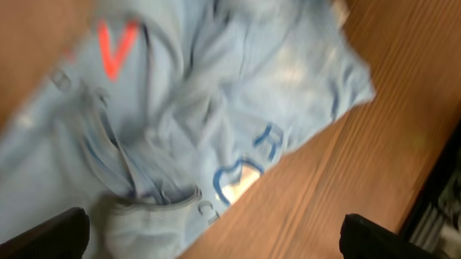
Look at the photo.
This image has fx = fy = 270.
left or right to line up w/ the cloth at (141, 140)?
left
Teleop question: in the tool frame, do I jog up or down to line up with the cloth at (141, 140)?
down
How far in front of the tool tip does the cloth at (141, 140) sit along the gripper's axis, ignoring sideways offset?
approximately 12.7 cm
